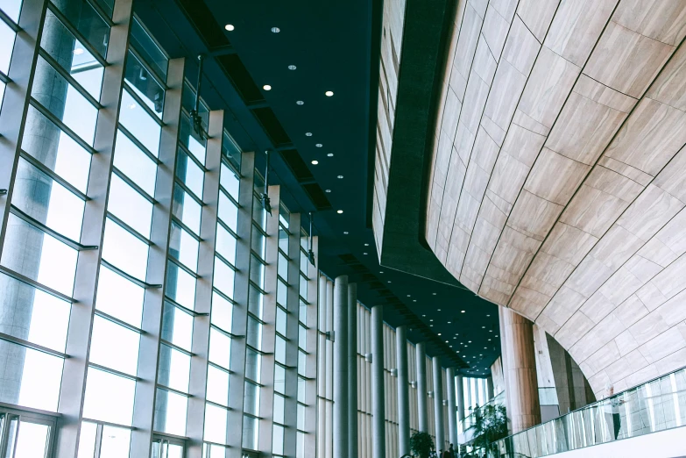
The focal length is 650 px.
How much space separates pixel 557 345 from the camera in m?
26.2

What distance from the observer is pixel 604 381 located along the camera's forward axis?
1480 cm

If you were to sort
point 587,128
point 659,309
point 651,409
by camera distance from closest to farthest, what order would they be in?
point 651,409 < point 587,128 < point 659,309

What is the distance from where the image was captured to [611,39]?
812 cm

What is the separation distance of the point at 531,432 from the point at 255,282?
40.5 ft

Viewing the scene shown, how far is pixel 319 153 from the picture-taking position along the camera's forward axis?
72.9 feet

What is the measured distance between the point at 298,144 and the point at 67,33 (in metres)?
9.01

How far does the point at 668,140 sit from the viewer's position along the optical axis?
9102 mm

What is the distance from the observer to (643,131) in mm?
9219

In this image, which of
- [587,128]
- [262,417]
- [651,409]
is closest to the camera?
[651,409]

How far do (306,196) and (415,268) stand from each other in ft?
17.7

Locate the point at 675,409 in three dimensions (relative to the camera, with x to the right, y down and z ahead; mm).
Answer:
(3833, 2073, 7496)

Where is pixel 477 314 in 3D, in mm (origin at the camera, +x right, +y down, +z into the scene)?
(8348, 5285, 40281)

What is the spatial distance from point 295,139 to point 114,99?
7.76 meters

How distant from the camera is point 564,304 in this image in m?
14.5

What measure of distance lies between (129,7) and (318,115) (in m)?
6.45

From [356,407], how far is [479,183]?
802 inches

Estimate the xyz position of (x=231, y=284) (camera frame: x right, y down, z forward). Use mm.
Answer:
(-3709, 1855, 21703)

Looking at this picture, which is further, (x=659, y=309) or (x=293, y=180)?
(x=293, y=180)

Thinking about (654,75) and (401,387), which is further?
(401,387)

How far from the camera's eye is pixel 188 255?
741 inches

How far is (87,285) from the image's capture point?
43.5ft

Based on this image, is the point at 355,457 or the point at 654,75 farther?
the point at 355,457
